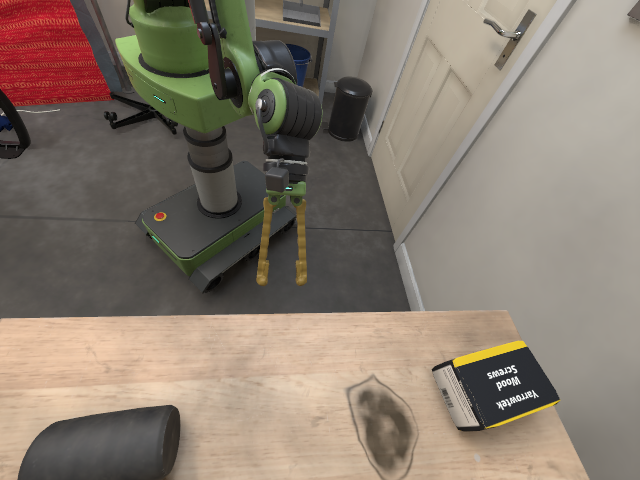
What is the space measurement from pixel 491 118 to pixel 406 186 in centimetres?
62.0

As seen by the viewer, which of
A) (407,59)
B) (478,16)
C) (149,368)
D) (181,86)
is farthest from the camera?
(407,59)

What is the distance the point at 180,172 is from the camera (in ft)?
5.467

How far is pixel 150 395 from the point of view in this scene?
0.292 metres

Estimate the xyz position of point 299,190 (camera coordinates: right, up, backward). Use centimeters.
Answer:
(-3.1, 7.4, -41.2)

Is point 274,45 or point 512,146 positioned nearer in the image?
point 274,45

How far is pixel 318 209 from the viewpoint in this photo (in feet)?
5.493

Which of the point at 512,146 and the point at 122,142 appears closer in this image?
the point at 512,146

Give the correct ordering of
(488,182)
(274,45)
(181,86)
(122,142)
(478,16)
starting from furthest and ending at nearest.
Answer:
1. (122,142)
2. (478,16)
3. (488,182)
4. (181,86)
5. (274,45)

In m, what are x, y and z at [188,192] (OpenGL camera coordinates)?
(-0.611, 0.221, -1.281)

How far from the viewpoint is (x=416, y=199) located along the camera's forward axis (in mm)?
1391

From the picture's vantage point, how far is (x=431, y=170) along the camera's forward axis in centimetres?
126.7

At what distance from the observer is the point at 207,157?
0.988 meters

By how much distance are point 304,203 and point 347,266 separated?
1.070m

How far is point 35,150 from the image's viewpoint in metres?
1.583

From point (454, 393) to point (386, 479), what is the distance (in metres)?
0.115

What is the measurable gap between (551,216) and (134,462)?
36.62 inches

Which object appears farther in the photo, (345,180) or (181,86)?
(345,180)

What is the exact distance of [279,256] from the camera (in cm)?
143.9

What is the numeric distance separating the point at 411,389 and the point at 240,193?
1.178 m

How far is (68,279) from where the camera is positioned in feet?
3.936

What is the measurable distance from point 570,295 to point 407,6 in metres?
1.695

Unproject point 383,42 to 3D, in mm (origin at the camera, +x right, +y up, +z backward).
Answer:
(433, 1346, -1878)
